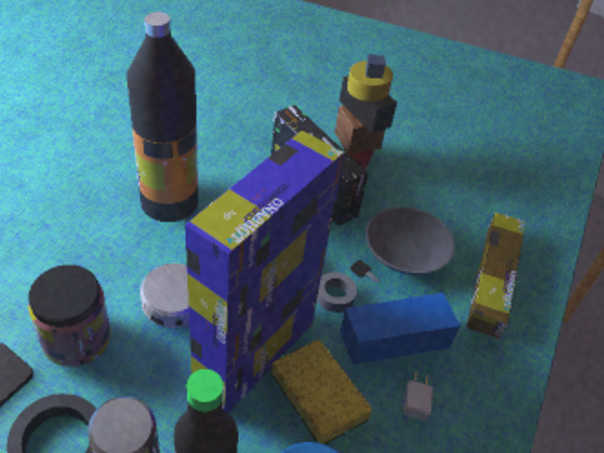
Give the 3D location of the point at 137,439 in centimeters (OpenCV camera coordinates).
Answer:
(-15.6, 20.2, 63.2)

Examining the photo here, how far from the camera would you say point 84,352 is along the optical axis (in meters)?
0.786

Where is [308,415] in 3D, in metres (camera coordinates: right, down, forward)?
(0.005, 0.211, 0.773)

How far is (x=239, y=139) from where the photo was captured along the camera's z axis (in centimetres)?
111.7

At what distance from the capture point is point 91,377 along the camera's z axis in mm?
801

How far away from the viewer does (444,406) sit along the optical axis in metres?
0.833

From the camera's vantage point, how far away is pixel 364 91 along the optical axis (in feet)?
3.127

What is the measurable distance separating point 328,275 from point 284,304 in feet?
0.572

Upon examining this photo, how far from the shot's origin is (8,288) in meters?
0.872

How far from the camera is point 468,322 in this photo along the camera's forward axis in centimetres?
90.2

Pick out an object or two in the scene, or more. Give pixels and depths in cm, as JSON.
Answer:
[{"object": "block", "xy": [399, 328], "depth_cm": 83.8}, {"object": "box", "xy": [261, 262], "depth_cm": 63.7}]

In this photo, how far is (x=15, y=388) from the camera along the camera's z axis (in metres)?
0.770
